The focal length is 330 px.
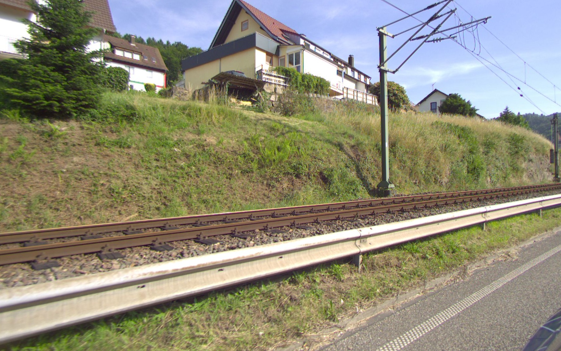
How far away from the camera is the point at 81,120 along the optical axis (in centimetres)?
1208

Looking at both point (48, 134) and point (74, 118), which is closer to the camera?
point (48, 134)

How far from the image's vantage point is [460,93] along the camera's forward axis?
48.3 m

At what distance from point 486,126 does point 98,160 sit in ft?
93.0

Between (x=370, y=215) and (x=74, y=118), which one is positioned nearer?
(x=370, y=215)

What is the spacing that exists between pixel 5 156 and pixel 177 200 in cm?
501

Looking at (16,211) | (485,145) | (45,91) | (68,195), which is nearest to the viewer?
(16,211)

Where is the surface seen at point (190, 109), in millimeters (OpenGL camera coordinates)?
(-4142, 2929, -15050)

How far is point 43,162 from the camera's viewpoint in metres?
9.88

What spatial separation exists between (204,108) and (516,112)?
80466 mm

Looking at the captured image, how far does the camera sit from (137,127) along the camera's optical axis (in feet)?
42.4

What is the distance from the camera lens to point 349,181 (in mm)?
14273

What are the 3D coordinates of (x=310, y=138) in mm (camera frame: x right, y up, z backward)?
(1422, 1717, -15484)

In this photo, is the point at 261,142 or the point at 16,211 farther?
the point at 261,142

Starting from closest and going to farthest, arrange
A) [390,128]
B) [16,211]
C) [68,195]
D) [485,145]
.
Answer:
[16,211]
[68,195]
[390,128]
[485,145]

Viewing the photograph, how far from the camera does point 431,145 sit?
1896 cm

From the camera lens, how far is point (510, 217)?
25.4 feet

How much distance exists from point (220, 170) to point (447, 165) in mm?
13623

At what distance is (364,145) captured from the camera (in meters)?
16.1

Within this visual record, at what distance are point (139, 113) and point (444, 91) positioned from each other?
60896 mm

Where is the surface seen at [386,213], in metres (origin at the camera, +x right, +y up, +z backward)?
(2.47, -0.86, -7.55)

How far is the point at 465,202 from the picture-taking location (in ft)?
34.0

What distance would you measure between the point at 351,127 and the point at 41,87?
46.5 ft
